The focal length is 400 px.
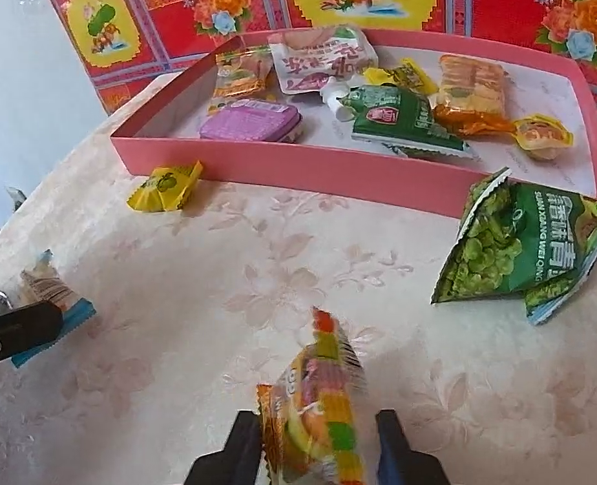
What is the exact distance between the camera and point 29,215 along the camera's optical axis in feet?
0.843

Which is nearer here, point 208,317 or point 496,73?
point 208,317

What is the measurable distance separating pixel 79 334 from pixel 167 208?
78mm

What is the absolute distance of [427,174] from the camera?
0.515ft

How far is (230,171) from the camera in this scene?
0.210m

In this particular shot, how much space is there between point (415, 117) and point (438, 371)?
0.113 m

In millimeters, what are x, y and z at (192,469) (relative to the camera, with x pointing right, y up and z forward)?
(-26, -53, 80)

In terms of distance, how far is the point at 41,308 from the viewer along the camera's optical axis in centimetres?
14.5

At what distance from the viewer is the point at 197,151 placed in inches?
8.09

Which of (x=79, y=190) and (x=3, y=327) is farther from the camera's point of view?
(x=79, y=190)

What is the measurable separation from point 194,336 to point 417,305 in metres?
0.089

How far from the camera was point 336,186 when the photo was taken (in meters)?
0.188

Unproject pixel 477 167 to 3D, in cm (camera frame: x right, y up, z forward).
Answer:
(9.2, 4.2, 19.1)

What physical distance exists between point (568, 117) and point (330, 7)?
19.3 centimetres

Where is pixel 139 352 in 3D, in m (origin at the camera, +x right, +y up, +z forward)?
(-0.068, -0.044, 0.154)

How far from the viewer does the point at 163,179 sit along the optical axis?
20.5 cm

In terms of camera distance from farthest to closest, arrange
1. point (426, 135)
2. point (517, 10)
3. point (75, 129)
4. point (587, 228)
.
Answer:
point (75, 129)
point (517, 10)
point (426, 135)
point (587, 228)

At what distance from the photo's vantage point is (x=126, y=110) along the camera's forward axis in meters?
0.335

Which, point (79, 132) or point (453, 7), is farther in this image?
point (79, 132)

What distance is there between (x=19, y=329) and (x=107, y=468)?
67 mm

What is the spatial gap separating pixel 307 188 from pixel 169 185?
0.074 meters

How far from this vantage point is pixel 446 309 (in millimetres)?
141

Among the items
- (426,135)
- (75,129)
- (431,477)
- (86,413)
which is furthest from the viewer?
(75,129)
